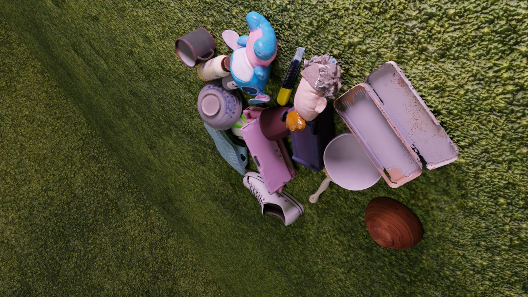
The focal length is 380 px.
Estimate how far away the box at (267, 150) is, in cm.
105.3
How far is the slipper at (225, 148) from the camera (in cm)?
125.2
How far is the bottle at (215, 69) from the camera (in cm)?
103.0
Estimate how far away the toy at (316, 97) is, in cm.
78.1
